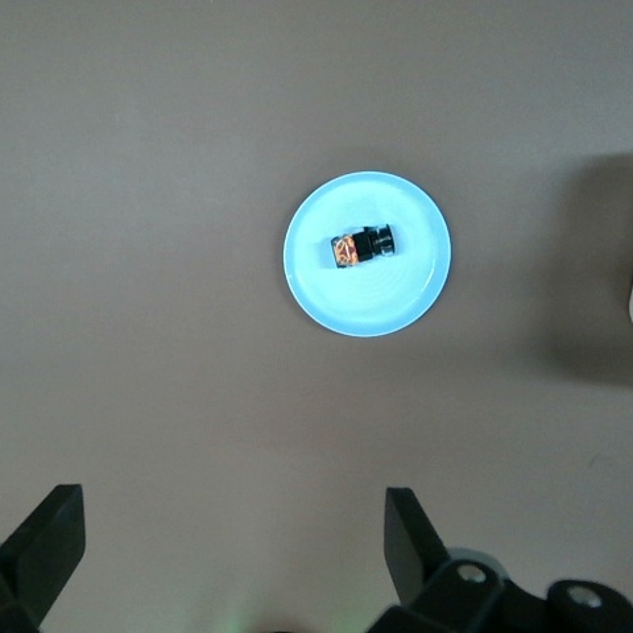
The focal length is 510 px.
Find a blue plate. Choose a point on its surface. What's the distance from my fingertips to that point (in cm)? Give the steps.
Where the fingertips would meet: pixel (234, 515), depth ≈ 16.4 cm
Blue plate: pixel (375, 297), depth ≈ 59.4 cm
Ahead = object depth - fingertip depth = 59.4 - 16.4 = 43.0 cm
Right of the fingertips ≈ 13.6 cm
Down from the fingertips ≈ -9.1 cm
Straight-line distance = sqrt(ahead^2 + right^2 + down^2) = sqrt(43.0^2 + 13.6^2 + (-9.1)^2) = 46.0 cm
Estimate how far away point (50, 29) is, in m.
0.584
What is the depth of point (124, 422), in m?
0.672
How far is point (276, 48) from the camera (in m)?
0.560
